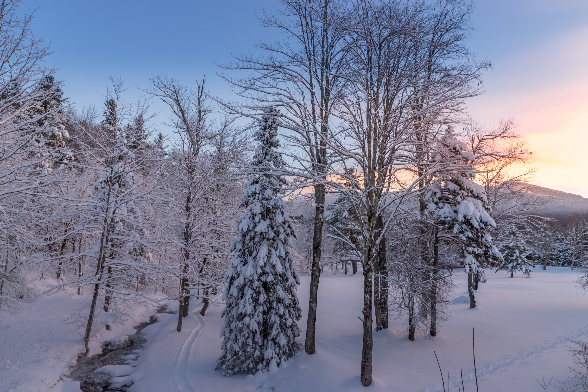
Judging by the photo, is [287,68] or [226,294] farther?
[226,294]

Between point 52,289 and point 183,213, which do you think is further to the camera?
point 183,213

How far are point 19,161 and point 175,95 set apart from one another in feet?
23.9

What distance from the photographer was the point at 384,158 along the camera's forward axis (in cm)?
839

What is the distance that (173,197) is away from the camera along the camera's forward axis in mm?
18324

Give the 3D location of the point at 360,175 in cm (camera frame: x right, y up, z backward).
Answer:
(196, 61, -876)

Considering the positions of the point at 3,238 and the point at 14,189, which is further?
the point at 3,238

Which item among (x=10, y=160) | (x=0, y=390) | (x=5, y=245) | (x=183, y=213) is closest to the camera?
(x=0, y=390)

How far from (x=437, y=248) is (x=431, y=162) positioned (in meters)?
6.48

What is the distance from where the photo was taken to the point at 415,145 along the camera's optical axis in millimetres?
10391

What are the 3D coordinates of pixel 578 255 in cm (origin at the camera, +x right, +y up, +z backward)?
(4316, -897, -4532)

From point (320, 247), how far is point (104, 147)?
10129 millimetres

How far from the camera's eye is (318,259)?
1143cm

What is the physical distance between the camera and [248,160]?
19414 mm

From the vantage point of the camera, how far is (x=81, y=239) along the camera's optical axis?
2162 centimetres

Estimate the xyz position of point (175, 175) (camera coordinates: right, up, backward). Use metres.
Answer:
(-6.16, 1.08, -15.68)

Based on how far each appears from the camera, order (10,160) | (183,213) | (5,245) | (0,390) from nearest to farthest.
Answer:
(0,390), (5,245), (10,160), (183,213)

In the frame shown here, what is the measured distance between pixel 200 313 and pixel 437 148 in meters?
15.7

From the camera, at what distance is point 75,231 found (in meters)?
10.6

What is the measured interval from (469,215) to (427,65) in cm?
638

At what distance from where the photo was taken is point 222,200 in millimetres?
18261

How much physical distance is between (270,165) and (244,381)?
24.7 ft

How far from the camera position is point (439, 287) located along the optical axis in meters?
12.4
